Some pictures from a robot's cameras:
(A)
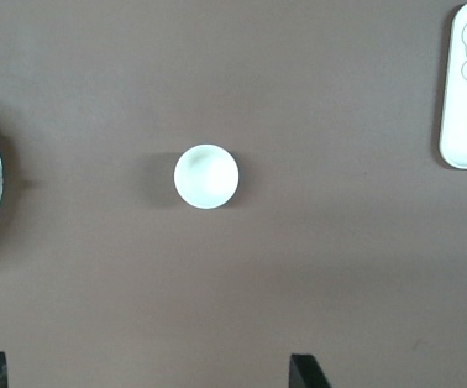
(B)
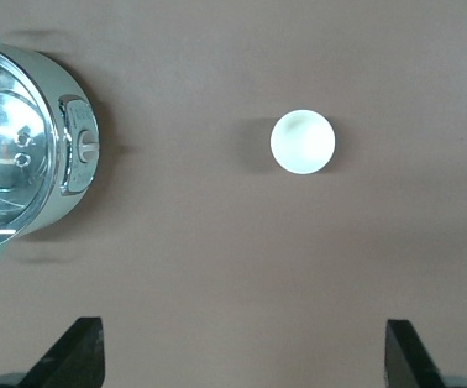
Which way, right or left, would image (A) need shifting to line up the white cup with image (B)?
right
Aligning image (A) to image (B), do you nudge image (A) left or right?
right
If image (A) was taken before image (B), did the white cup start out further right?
no
